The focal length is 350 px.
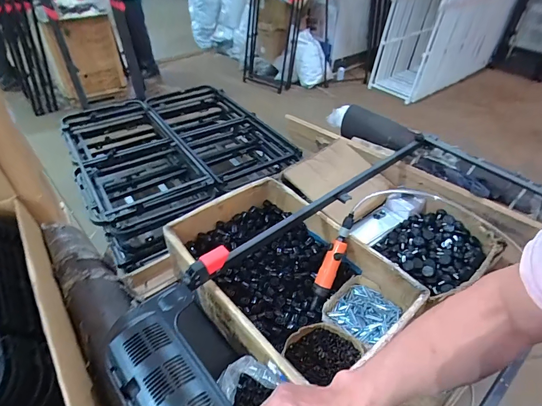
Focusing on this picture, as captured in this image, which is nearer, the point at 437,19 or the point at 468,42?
the point at 437,19

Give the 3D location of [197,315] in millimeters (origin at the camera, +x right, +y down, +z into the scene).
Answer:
(-190, 291, 895)

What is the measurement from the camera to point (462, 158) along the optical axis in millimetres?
1014

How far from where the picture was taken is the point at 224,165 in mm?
2525

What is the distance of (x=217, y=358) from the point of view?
82.0 centimetres

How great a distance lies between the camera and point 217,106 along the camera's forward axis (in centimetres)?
272.5

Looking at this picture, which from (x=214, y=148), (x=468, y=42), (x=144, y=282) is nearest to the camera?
(x=144, y=282)

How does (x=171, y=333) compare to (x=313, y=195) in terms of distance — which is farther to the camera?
(x=313, y=195)

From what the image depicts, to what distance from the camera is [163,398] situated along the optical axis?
48.6cm

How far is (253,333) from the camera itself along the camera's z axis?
630 mm

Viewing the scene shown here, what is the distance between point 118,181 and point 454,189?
73.96 inches

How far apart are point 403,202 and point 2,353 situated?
37.49 inches

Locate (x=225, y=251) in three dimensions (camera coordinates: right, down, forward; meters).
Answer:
(-0.089, 0.096, 0.681)

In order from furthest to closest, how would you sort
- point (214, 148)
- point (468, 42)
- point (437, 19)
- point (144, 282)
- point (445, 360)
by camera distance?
point (214, 148) > point (468, 42) > point (437, 19) > point (144, 282) > point (445, 360)

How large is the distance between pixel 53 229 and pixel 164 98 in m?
2.120

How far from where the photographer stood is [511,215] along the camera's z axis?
917 mm

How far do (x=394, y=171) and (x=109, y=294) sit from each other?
2.695 ft

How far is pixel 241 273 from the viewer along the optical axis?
2.834 feet

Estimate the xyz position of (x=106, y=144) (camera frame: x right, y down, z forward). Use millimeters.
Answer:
(-1068, -382, 2250)

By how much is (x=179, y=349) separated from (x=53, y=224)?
48.5cm

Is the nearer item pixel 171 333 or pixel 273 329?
pixel 171 333

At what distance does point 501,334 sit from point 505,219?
2.125 feet

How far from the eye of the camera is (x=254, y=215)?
995 millimetres
